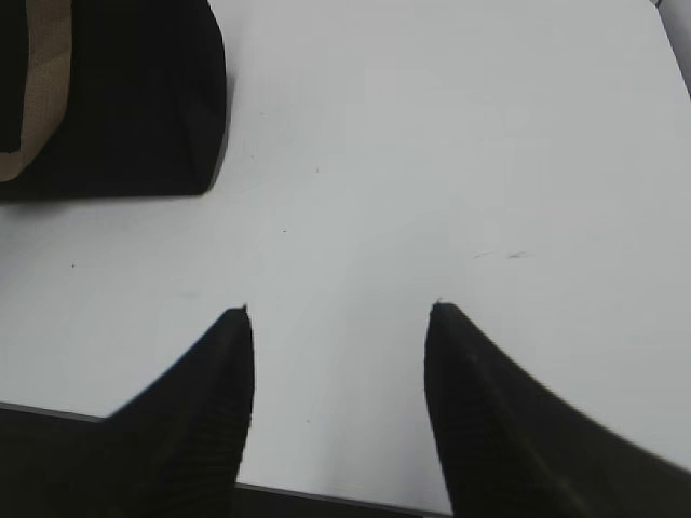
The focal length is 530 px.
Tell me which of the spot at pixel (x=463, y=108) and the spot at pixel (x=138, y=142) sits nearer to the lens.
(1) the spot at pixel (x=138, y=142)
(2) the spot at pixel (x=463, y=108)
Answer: 1
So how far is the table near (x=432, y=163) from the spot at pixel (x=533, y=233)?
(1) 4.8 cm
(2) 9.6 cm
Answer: 2
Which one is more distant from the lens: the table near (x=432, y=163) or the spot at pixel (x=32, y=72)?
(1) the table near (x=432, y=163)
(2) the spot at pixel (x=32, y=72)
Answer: 1
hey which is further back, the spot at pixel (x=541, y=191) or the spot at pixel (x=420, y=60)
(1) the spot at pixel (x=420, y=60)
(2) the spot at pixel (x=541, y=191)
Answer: 1
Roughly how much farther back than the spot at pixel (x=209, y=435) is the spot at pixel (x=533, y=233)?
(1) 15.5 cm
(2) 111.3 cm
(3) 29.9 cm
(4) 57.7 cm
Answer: 3
